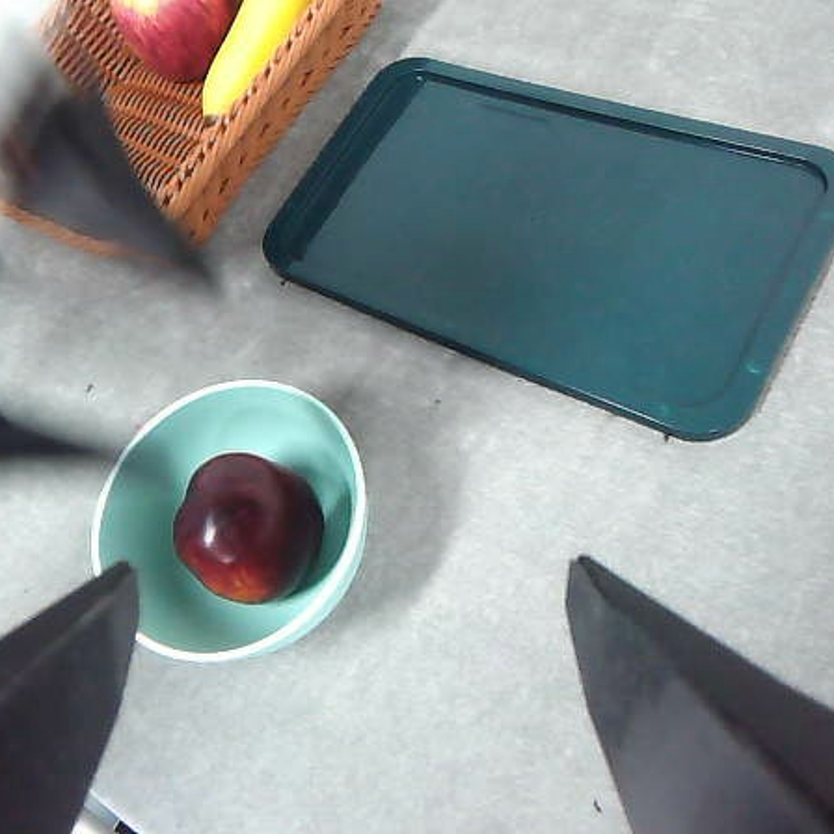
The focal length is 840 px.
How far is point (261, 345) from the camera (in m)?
0.448
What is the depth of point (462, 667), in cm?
34.3
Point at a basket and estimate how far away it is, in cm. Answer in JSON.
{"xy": [190, 162], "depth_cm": 43.7}
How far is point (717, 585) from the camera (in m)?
0.330
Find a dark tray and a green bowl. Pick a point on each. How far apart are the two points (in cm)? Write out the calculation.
Dark tray: pixel (624, 255), depth: about 40.6 cm
Green bowl: pixel (269, 419), depth: about 39.6 cm
Gap in the image plane: about 18.8 cm
Depth gap = 40.6 - 39.6 = 1.0 cm
Straight-line distance = sqrt(gap in the image plane^2 + depth gap^2) = sqrt(18.8^2 + 1.0^2) = 18.8 cm
